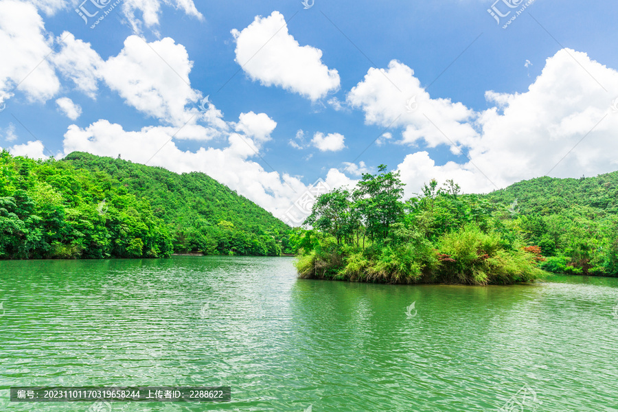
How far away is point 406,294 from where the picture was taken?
25.0 m

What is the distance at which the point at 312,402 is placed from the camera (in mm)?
7062

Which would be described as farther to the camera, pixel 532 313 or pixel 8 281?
pixel 8 281

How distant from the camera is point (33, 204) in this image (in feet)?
154

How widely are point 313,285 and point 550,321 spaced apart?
19.7 m

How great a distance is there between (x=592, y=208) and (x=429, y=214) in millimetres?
71661

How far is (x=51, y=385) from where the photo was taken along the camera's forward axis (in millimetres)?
7258

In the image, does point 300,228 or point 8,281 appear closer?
point 8,281

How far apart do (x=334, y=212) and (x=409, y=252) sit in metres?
10.3

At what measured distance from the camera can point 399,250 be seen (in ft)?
108

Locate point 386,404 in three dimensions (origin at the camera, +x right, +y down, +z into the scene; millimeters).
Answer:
(1824, 4652, 7066)

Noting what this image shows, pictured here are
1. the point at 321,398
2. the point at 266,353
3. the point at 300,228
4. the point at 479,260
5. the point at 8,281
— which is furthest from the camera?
the point at 300,228

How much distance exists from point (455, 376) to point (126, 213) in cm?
8026

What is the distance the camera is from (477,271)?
33500 mm

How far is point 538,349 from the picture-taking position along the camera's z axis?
11.3 m

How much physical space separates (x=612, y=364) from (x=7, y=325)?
21.8m

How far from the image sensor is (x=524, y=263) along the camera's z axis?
34.8m

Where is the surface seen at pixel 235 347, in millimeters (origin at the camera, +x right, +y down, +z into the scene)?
(-2599, 5040, 10734)

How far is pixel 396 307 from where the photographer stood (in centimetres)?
1884

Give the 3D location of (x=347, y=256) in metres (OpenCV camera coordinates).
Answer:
(4.73, 6.15, 36.78)

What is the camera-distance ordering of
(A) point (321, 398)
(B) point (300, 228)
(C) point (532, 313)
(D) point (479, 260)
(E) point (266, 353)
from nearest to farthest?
(A) point (321, 398) → (E) point (266, 353) → (C) point (532, 313) → (D) point (479, 260) → (B) point (300, 228)

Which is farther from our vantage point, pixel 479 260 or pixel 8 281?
pixel 479 260

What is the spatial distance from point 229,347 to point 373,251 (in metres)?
26.2
